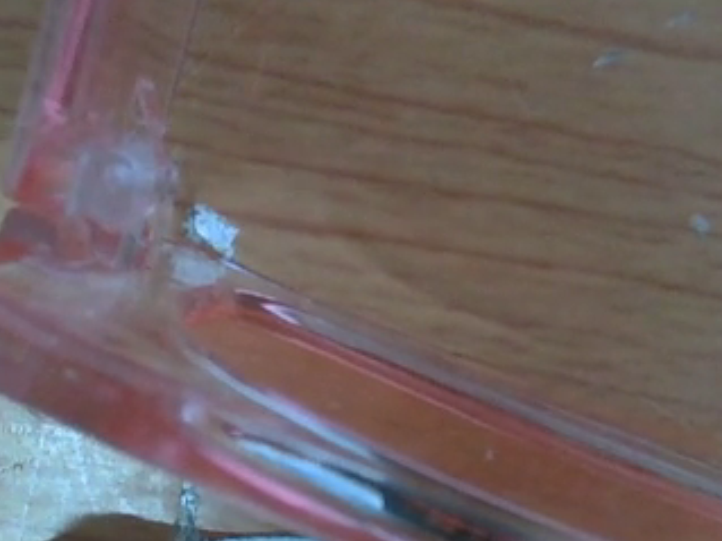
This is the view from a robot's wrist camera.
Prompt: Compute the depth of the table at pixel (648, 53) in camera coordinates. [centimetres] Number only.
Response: 7.4

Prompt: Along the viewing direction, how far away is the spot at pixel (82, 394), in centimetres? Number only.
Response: 8.7

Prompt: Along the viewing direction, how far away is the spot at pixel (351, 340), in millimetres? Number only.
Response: 82

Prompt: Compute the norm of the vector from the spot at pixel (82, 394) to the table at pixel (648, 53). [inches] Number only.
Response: 2.4

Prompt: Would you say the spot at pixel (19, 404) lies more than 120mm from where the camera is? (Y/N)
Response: N

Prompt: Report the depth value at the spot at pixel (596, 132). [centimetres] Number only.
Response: 7.5

